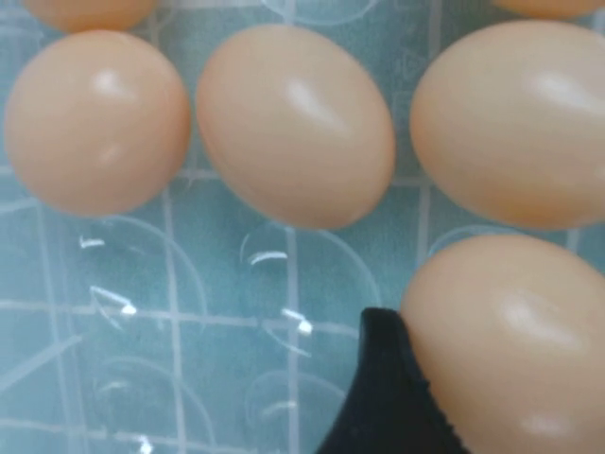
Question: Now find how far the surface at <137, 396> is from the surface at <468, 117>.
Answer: 15.9 cm

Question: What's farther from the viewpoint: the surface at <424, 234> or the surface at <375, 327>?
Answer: The surface at <424, 234>

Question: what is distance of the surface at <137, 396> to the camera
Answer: 21.6 cm

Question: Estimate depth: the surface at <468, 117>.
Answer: 12.3 cm

